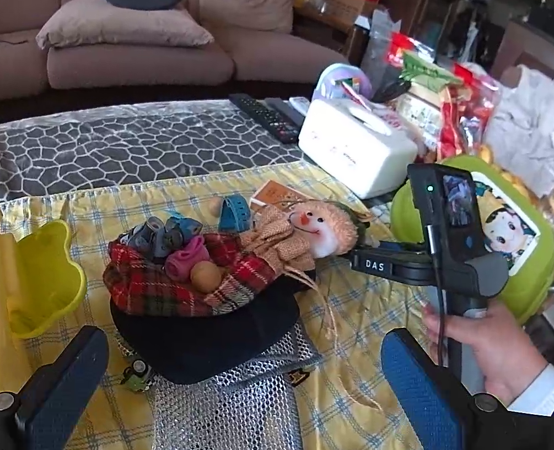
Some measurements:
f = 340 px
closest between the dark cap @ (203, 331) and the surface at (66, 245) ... The surface at (66, 245).
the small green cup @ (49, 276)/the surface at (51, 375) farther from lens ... The small green cup @ (49, 276).
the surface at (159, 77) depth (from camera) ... 95.3cm.
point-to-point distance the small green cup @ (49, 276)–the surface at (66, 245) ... 1.7cm.
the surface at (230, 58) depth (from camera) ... 110.1cm.
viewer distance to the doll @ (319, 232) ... 31.7cm.
